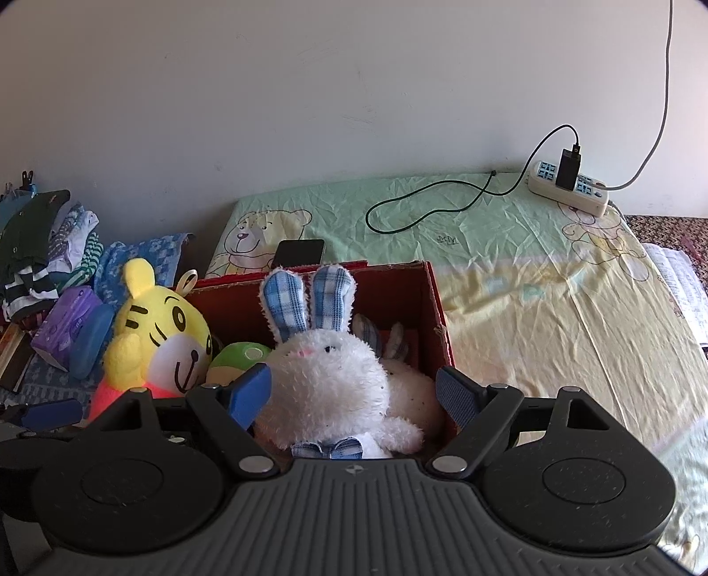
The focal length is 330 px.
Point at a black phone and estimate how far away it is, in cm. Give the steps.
Location: (299, 253)
Opposite edges: (275, 254), (323, 251)
Size in pixels = √((323 - 275)² + (254 - 251)²) = 48 px
Physical size ≈ 7.3 cm
Depth = focal length · physical size / size in pixels = 330 · 7.3 / 48 = 50.2 cm
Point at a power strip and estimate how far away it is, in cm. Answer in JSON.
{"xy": [569, 188], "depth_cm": 49.3}
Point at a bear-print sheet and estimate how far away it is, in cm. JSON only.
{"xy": [531, 284], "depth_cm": 40.7}
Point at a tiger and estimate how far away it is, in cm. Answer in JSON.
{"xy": [159, 337], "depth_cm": 21.6}
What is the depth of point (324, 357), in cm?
17.2
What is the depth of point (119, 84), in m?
0.415
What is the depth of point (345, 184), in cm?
62.0
